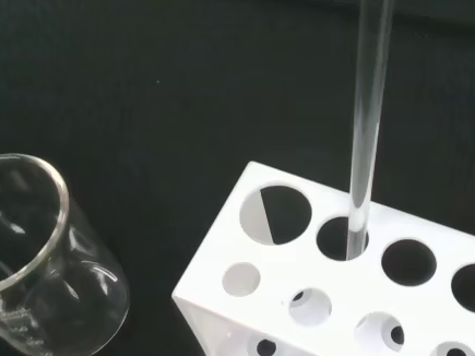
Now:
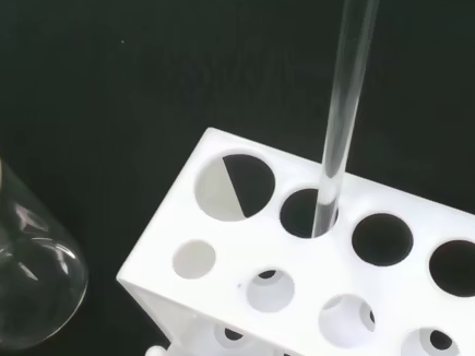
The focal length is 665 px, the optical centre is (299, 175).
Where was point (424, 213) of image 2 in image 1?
[445, 239]
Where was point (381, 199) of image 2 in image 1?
[406, 226]
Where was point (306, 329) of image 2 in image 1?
[343, 341]
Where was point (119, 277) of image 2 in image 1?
[174, 295]
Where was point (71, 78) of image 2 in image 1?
[111, 116]
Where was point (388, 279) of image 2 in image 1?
[415, 296]
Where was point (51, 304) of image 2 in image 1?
[99, 322]
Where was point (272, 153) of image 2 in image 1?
[308, 185]
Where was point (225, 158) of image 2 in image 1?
[263, 190]
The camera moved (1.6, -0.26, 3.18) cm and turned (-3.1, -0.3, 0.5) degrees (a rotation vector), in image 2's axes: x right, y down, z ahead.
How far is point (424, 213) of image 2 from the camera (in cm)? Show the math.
In image 1: (445, 239)
Lens distortion: small
With the camera's turn undone = (445, 239) rotated by (3.1, 0.3, -0.5) degrees = (449, 202)
Disparity in x = 449 − 424 = 25 px
Pixels from centre = 449 − 299 = 150 px
Depth = (focal length × move right − pixels from centre × move ahead) ÷ disparity = (665 × 1.6 − 150 × 3.18) ÷ 25 = (1064 − 477) ÷ 25 = 587 ÷ 25 = 23.5 cm
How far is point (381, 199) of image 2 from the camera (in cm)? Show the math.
In image 1: (406, 226)
Lens distortion: small
With the camera's turn undone = (406, 226) rotated by (3.1, 0.3, -0.5) degrees = (410, 189)
Disparity in x = 410 − 381 = 29 px
Pixels from centre = 410 − 299 = 111 px
Depth = (focal length × move right − pixels from centre × move ahead) ÷ disparity = (665 × 1.6 − 111 × 3.18) ÷ 29 = (1064 − 352.98) ÷ 29 = 711.02 ÷ 29 = 24.5 cm
